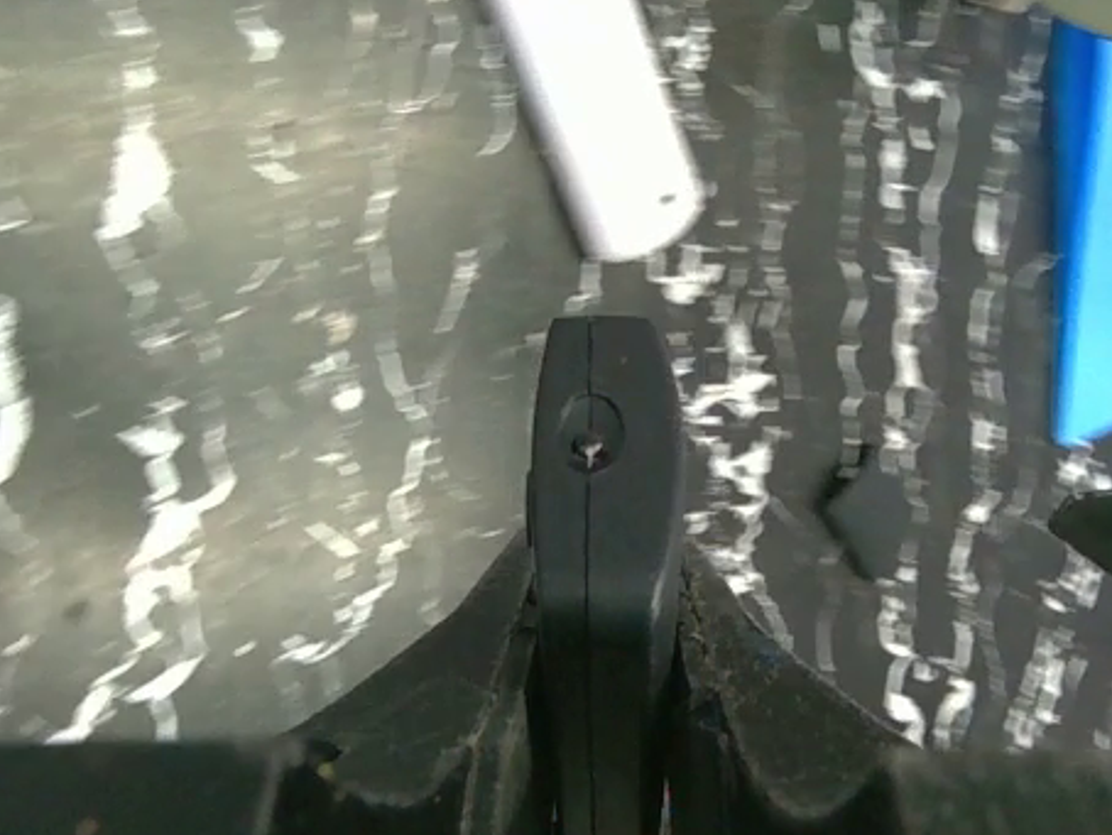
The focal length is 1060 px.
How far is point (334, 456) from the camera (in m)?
0.326
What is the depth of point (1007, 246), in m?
0.507
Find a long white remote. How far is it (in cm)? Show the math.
Location: (606, 153)
Edge pixels: (510, 55), (637, 9)
Span in the image = sqrt((637 - 510)^2 + (55 - 9)^2) = 135 px
Actual span: about 4.5 cm
Distance = focal length * actual span / span in the image = 1060 * 4.5 / 135 = 35.3 cm
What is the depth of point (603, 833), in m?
0.103
